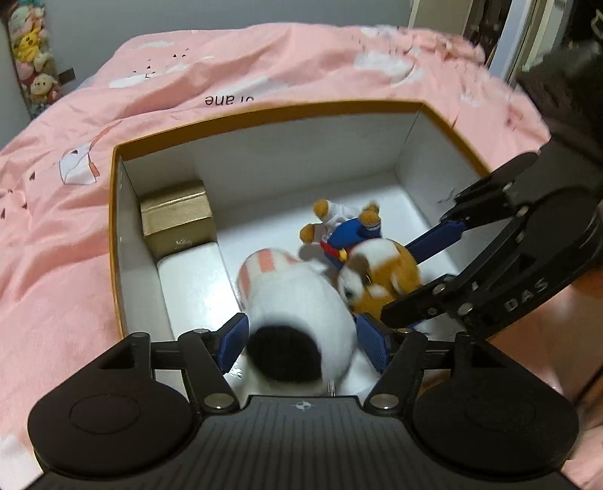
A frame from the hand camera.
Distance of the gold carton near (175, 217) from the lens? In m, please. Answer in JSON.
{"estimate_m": 0.200}
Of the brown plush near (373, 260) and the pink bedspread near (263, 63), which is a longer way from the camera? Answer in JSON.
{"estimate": "pink bedspread"}
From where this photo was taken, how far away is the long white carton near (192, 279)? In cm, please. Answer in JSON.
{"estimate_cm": 20.9}
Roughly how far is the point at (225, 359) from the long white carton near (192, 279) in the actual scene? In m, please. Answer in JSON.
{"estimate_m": 0.124}
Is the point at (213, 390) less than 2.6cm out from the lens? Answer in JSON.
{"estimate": false}
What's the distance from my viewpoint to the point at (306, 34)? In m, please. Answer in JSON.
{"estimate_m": 0.449}
